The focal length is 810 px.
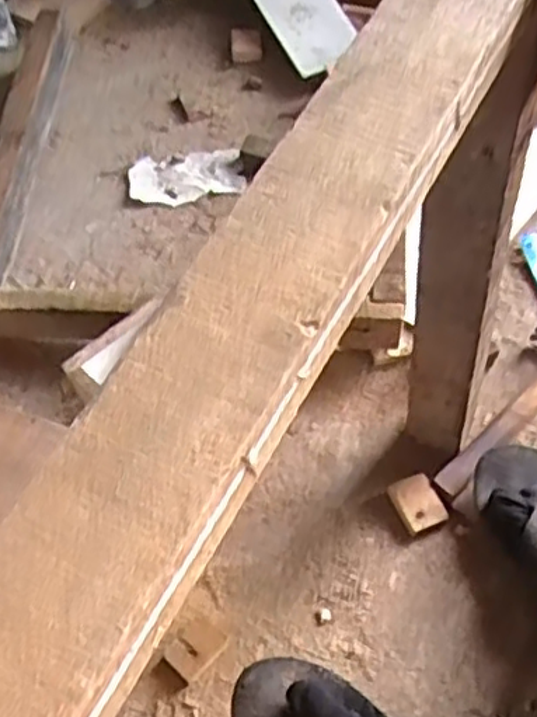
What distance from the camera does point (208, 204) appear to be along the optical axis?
1.046m

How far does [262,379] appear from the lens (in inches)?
10.54

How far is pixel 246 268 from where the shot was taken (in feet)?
0.971

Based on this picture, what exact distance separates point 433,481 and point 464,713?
222 mm

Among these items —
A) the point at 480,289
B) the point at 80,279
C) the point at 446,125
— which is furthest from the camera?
the point at 80,279

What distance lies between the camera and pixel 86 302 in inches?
34.72

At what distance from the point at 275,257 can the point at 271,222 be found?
17 mm

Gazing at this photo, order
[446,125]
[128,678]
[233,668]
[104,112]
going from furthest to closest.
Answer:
[104,112]
[233,668]
[446,125]
[128,678]

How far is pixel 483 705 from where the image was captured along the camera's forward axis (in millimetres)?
684

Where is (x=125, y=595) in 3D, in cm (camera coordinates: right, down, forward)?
(-4.1, 6.8, 22.7)

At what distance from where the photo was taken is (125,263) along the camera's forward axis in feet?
3.293

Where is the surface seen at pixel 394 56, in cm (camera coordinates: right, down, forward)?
(5.4, -12.6, 36.1)

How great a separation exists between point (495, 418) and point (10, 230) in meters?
0.590

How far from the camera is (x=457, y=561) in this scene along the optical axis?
75.4cm

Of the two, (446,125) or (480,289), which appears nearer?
(446,125)

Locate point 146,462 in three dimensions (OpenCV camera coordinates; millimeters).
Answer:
(-38, 33, 251)

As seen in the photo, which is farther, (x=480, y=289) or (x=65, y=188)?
(x=65, y=188)

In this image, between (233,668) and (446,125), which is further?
(233,668)

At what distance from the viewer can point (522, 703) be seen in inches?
27.29

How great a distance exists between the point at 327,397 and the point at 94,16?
766 millimetres

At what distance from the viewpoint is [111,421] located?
26.1 centimetres

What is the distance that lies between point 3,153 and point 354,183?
2.633 feet

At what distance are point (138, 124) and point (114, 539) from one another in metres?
0.988
